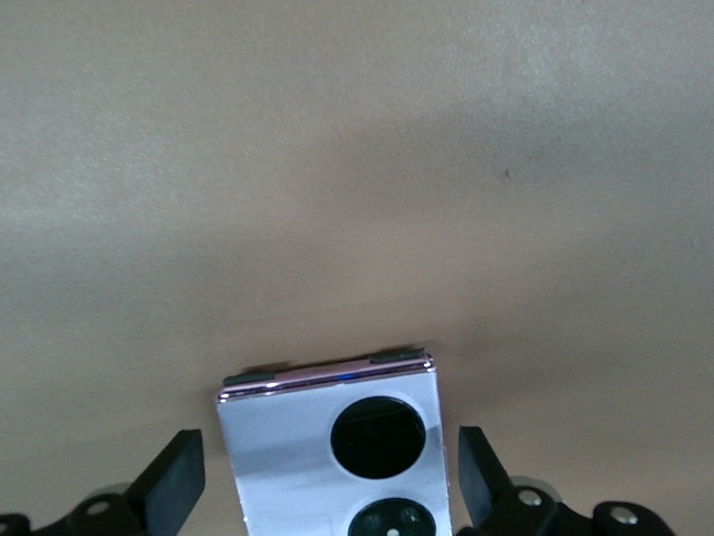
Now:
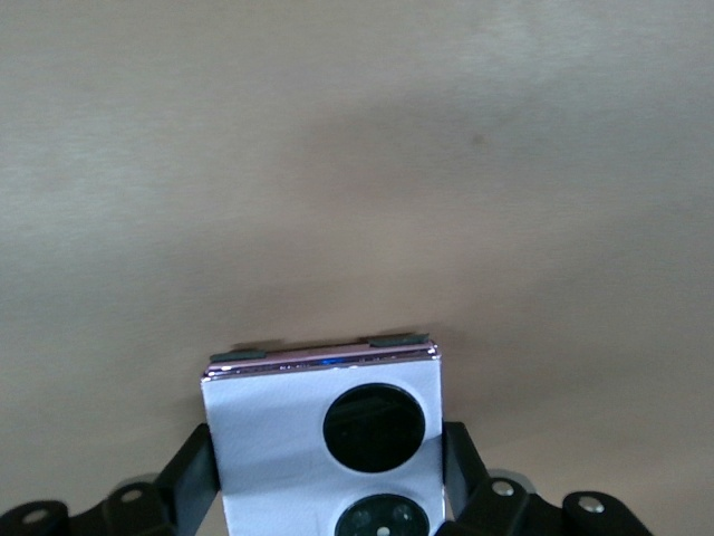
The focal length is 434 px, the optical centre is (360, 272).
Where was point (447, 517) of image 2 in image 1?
[463, 522]
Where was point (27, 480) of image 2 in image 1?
[68, 473]
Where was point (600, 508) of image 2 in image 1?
on the gripper
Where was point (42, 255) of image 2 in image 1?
[97, 265]
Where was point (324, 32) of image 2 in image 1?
[367, 73]
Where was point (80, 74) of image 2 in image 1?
[143, 103]
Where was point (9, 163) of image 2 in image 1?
[73, 181]
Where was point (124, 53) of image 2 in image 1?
[184, 85]
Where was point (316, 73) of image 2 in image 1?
[358, 109]
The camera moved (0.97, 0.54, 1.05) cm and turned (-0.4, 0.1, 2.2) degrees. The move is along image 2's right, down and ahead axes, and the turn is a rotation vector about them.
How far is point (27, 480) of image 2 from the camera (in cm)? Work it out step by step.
In image 1: (68, 473)
Lens distortion: small
Corrected for the turn = (68, 473) rotated by (0.4, -0.1, -2.2) degrees = (76, 481)
Shift in x = 76 - 27 = 49 px
Pixels from centre = 76 - 360 = -284 px
Depth = (focal length * move right - pixels from centre * move ahead) / shift = (434 * 0.97 - (-284) * 1.05) / 49 = (420.98 - (-298.2)) / 49 = 719.18 / 49 = 14.7 cm
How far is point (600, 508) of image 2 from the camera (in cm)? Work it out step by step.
In image 1: it moves with the camera, so can't triangulate
Estimated depth: about 9.6 cm
